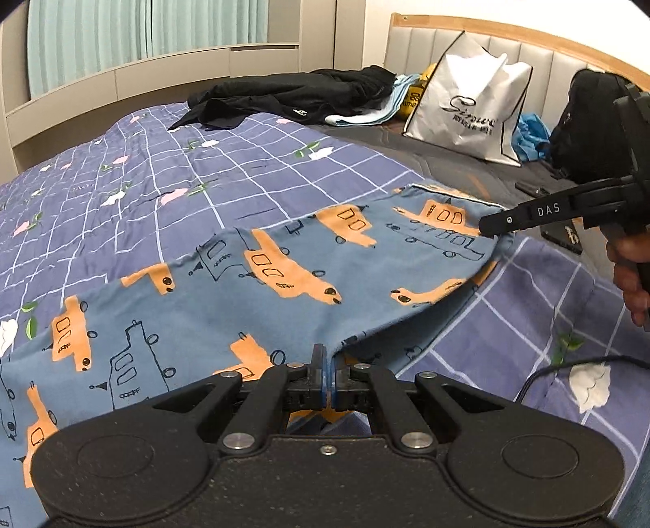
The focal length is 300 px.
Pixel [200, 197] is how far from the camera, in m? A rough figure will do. 0.34 m
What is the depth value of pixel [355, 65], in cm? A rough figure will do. 182 cm
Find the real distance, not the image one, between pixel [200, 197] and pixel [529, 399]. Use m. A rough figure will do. 0.38 m
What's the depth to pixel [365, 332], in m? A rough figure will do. 0.18 m
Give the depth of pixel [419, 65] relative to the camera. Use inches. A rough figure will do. 50 in
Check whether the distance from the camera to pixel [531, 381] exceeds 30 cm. No
